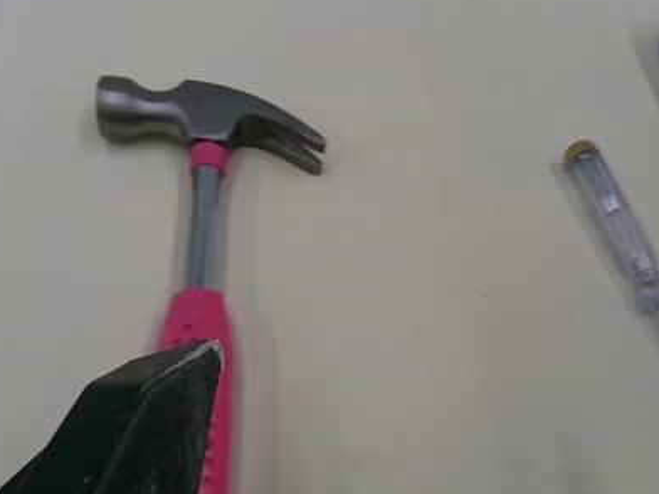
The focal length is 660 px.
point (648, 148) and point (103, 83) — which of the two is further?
point (648, 148)

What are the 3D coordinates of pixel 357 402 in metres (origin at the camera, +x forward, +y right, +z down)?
(0.184, 0.008, 0.044)

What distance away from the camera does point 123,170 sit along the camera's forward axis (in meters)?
0.21

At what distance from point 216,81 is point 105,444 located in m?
0.19

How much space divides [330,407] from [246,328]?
34mm

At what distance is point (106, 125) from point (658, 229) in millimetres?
189

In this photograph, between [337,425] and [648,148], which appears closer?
[337,425]

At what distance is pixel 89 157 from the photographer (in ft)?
0.70

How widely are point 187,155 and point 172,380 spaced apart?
5.75 inches

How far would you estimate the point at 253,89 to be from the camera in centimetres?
24.1

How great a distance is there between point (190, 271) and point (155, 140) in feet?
0.17

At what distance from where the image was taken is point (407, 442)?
179 mm

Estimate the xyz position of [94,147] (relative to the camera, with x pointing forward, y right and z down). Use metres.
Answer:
(0.217, -0.072, -0.031)

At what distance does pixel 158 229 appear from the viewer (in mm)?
203

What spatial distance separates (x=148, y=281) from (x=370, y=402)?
0.07 m

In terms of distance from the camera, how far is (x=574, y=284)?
212 millimetres

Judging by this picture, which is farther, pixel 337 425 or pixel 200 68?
pixel 200 68

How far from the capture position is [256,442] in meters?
0.18

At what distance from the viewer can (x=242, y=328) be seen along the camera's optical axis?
0.636 ft

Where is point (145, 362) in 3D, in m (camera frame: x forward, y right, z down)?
(0.091, -0.025, 0.016)

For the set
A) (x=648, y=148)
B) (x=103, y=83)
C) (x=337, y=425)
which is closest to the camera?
(x=337, y=425)

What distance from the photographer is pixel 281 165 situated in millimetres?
227

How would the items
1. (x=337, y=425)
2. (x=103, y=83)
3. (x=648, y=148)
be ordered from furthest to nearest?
(x=648, y=148) > (x=103, y=83) > (x=337, y=425)
